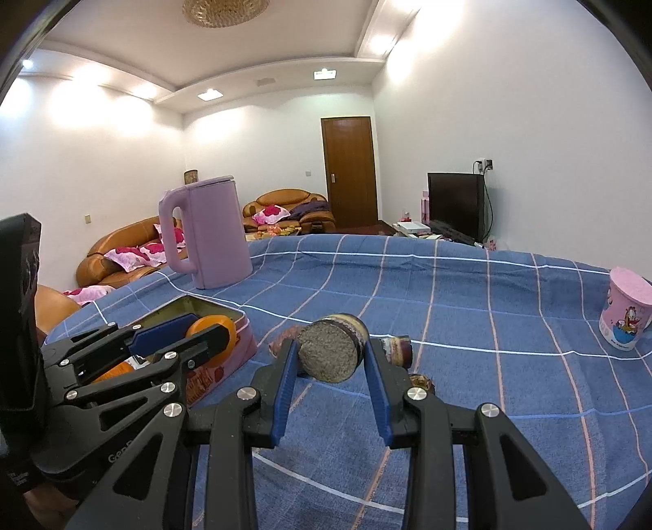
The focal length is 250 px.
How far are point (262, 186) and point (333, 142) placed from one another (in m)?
1.465

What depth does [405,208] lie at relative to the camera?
3.158 metres

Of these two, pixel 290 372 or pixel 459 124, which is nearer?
pixel 290 372

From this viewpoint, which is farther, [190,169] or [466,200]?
[190,169]

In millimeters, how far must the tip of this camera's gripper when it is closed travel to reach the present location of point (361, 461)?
95

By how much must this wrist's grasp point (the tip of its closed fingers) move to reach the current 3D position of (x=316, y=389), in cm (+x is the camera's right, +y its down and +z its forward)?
(-1.2, 6.3, 8.5)

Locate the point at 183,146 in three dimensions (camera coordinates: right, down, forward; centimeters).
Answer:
(-274.9, -253.8, 365.7)

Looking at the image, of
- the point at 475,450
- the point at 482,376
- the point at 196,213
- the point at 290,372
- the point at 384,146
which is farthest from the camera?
the point at 384,146

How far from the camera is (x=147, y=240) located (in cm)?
247.6

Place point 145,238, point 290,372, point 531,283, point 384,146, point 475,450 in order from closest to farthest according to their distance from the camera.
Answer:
point 475,450 → point 290,372 → point 531,283 → point 145,238 → point 384,146

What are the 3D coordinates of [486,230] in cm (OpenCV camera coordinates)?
(106.9, -34.0, 143.5)

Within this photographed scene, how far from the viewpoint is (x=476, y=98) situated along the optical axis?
3.734 feet

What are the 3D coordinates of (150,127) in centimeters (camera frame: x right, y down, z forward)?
(-278.3, -238.1, 259.7)

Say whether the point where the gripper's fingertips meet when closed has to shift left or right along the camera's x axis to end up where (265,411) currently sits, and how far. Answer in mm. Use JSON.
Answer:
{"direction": "left", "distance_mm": 22}

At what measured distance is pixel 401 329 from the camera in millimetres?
290

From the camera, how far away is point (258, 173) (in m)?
3.995

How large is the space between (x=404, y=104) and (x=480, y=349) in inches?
125.86

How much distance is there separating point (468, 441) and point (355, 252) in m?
0.398

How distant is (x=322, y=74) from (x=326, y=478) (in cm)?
448.7

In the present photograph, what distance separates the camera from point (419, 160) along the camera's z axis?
241.1cm

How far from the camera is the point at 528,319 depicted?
259 mm

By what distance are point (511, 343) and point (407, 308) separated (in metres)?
0.151

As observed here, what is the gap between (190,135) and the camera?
3600 millimetres

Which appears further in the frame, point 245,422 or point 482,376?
point 482,376

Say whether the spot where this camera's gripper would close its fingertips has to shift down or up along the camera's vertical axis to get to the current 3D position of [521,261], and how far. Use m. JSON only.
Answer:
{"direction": "up", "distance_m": 0.068}

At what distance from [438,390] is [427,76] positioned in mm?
2645

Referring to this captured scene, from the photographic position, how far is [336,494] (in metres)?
0.119
